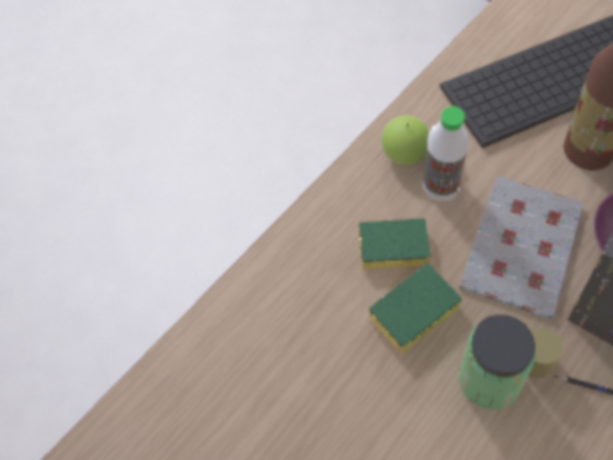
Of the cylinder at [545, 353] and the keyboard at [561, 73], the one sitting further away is the keyboard.
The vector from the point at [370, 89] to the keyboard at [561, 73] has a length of 106 centimetres.
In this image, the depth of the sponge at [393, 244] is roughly 115 centimetres.
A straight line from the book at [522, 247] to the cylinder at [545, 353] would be 17 centimetres long.
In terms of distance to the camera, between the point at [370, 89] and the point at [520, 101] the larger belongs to the point at [370, 89].
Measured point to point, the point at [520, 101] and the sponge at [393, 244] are 32 centimetres apart.
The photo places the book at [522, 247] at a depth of 115 centimetres.
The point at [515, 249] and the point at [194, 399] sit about 47 centimetres from each other.
